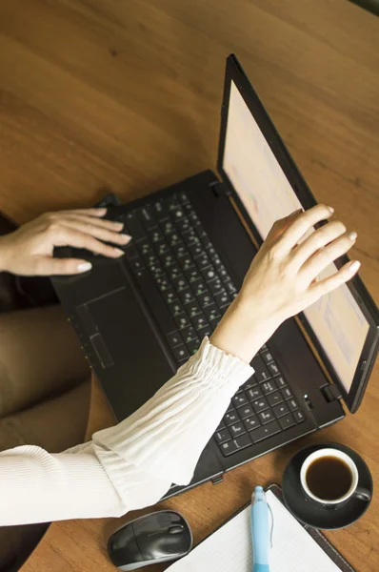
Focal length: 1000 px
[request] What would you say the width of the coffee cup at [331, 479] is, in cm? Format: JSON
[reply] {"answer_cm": 7}
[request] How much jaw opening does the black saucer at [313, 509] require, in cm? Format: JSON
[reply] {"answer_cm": 11}
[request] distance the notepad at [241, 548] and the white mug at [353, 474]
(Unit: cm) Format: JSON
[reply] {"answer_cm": 17}
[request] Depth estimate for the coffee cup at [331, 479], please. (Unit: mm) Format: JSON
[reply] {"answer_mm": 1238}
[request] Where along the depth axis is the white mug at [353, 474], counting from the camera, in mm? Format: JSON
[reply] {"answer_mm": 1221}
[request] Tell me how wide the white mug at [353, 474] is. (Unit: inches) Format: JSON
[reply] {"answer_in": 3}
